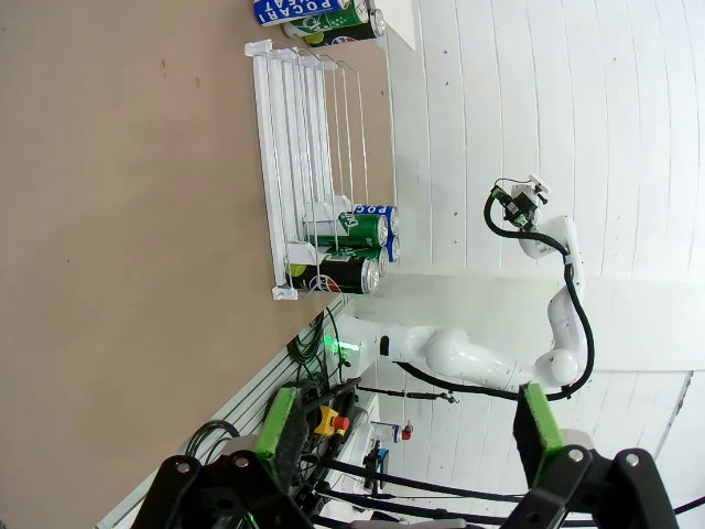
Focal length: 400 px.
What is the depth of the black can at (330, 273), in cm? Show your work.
Real size ~ 13.7 cm
Endpoints: (287, 271), (379, 276)
Size in the image = sqrt((379 - 287)**2 + (276 - 271)**2) = 92 px
Depth = focal length * real size / size in the image = 400 * 13.7 / 92 = 59.6 cm
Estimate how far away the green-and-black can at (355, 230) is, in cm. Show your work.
Real size ~ 13.4 cm
Endpoints: (306, 230), (388, 230)
Size in the image = 388 - 306 = 82 px
Depth = focal length * real size / size in the image = 400 * 13.4 / 82 = 65.4 cm
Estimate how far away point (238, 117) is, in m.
0.49
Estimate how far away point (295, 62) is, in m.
0.59
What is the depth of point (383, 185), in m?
1.09
